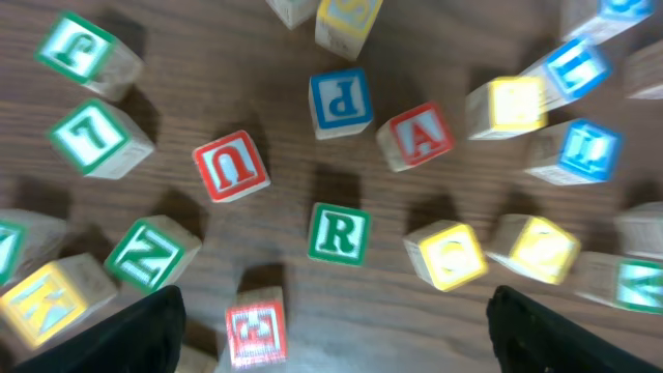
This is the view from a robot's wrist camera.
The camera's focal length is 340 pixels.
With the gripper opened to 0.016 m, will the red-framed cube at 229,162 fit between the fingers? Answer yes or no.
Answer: No.
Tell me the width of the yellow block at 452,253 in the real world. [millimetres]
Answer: 31 mm.
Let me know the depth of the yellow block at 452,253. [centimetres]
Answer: 18.6 cm.
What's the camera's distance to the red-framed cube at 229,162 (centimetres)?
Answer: 17.6 cm.
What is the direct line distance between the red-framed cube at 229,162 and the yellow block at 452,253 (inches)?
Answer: 5.1 in.
